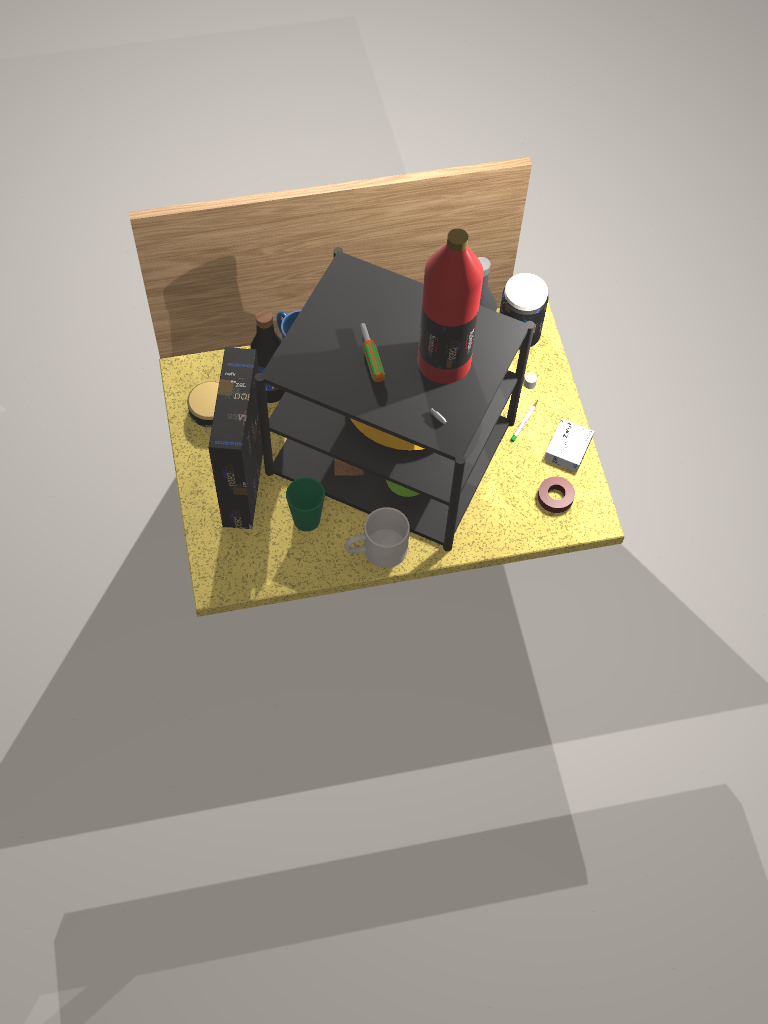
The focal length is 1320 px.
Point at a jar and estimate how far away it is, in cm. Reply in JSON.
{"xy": [526, 301], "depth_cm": 244.2}
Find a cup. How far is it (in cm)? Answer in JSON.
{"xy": [305, 502], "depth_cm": 235.9}
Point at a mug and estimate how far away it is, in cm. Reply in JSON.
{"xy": [383, 538], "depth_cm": 235.0}
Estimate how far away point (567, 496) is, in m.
2.383
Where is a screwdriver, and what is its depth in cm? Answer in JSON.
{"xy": [372, 356], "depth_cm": 214.5}
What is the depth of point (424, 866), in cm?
289.2
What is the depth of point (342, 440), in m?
2.264
